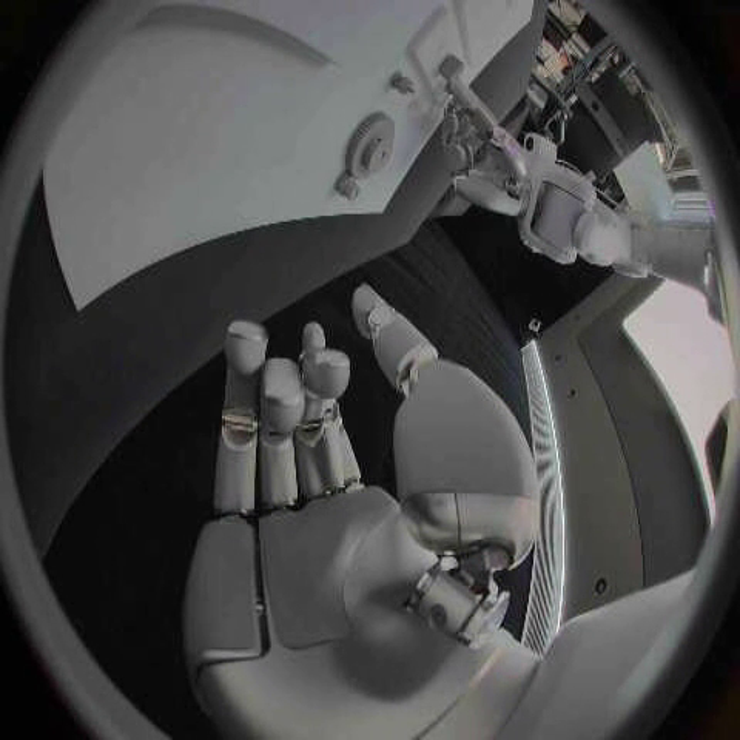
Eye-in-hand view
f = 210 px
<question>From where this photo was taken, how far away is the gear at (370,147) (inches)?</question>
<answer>About 5.8 inches.</answer>
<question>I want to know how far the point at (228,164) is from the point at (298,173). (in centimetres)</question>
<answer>Approximately 6.2 centimetres.</answer>
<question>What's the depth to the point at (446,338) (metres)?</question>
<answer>Somewhere near 1.557 metres.</answer>
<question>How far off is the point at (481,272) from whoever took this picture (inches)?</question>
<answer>Depth: 93.6 inches.</answer>
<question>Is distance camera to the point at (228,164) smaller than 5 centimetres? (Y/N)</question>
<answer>N</answer>
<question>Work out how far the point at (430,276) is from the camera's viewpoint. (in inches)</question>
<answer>The point at (430,276) sits about 67.6 inches away.</answer>
